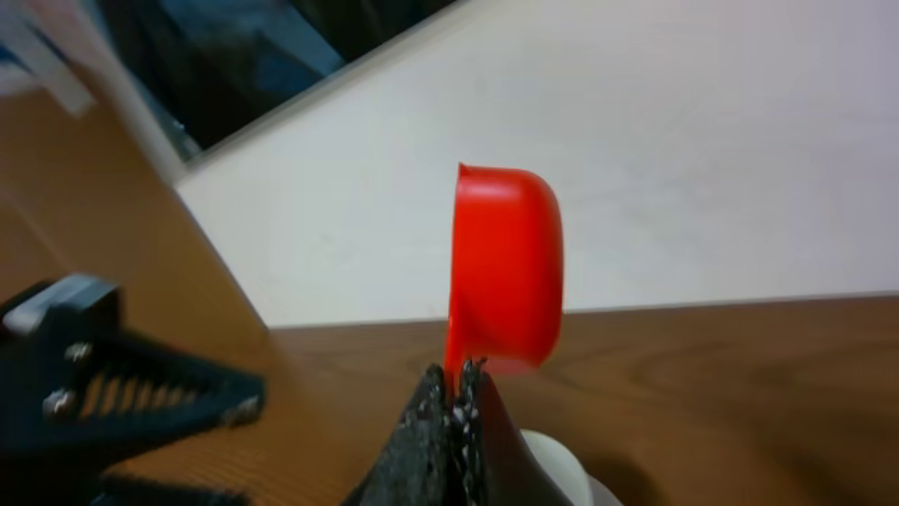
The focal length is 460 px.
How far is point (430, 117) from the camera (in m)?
0.540
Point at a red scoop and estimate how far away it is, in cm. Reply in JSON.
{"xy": [507, 225], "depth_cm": 10.2}
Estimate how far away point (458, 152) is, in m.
0.544
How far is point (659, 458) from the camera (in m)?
0.349
